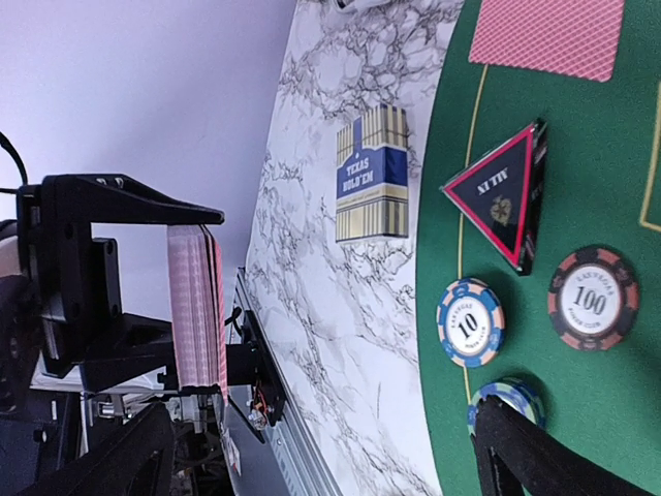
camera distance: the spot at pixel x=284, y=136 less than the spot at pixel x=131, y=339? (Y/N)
N.
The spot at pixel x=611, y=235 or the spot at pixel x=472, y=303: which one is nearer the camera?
The spot at pixel x=611, y=235.
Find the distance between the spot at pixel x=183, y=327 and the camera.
12 centimeters.
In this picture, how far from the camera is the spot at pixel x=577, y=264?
11 centimeters.
